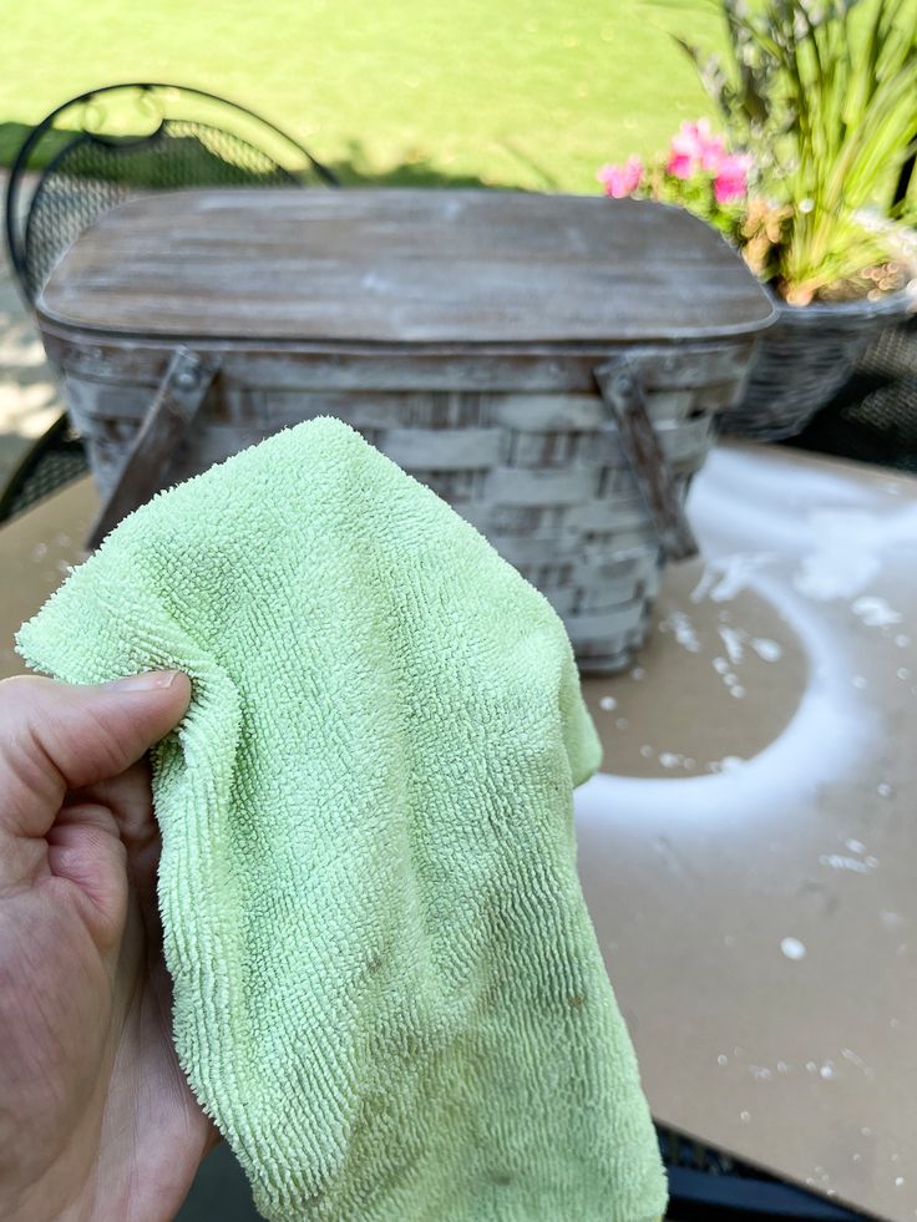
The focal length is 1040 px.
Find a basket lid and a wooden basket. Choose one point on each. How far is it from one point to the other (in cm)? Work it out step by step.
Basket lid: pixel (401, 268), depth ≈ 59.1 cm
Wooden basket: pixel (426, 364), depth ≈ 54.0 cm
Difference across the image ≈ 6.9 cm
Depth difference = 59.1 − 54.0 = 5.1 cm
Total distance = √(difference across the image² + depth difference²) = √(6.9² + 5.1²) = 8.6 cm
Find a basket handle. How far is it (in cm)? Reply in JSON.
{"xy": [647, 456], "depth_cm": 58.4}
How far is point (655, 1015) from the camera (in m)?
0.54
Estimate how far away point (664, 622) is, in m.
0.76
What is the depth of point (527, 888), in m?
0.38
